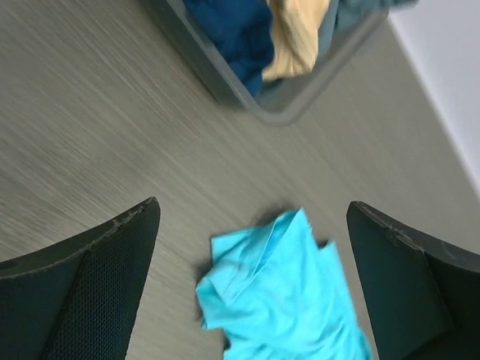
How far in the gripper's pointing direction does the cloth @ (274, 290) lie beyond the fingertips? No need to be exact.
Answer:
5 centimetres.
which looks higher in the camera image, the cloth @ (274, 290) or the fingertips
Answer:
The fingertips.
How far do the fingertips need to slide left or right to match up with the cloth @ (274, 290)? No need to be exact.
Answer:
2 centimetres right.
